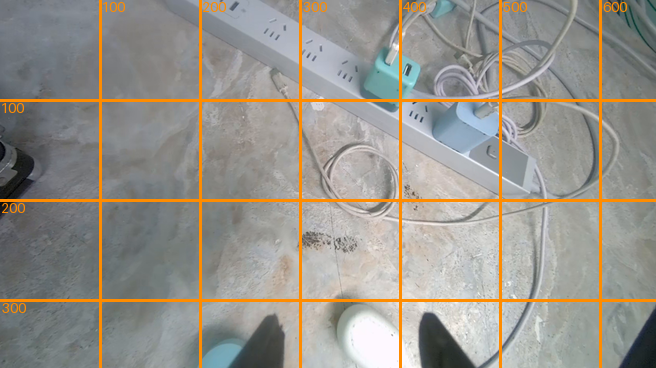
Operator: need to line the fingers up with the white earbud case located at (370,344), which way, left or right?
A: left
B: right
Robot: B: right
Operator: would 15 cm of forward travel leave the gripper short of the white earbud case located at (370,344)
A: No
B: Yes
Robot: A: No
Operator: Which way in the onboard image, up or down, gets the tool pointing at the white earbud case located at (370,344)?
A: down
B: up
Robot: A: down
